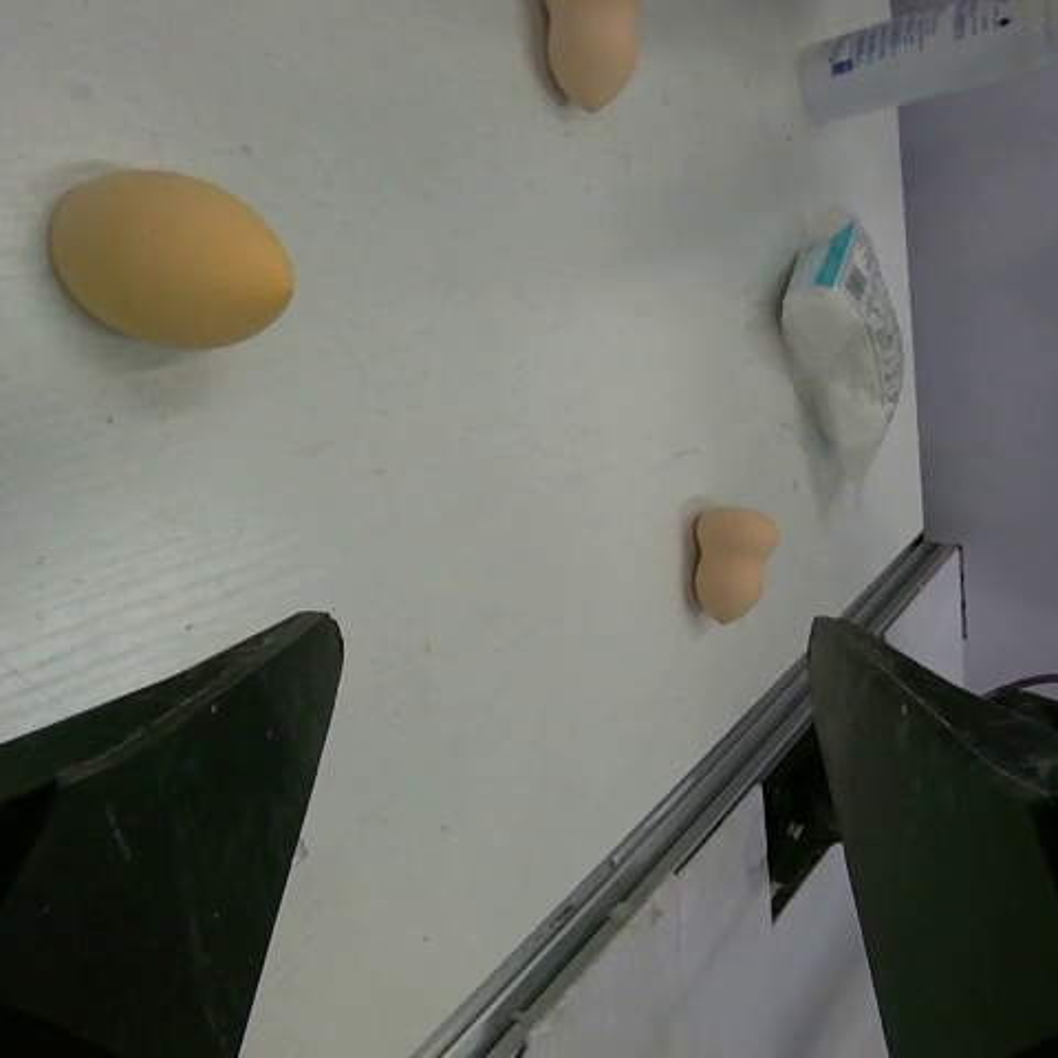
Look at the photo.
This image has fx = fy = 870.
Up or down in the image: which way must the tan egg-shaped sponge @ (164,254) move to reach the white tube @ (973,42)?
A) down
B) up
B
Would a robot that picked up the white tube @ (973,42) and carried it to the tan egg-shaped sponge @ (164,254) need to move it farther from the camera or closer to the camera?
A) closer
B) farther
A
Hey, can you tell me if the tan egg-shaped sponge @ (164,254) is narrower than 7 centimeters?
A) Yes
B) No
A
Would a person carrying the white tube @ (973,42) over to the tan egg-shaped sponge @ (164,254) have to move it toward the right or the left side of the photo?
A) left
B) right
A
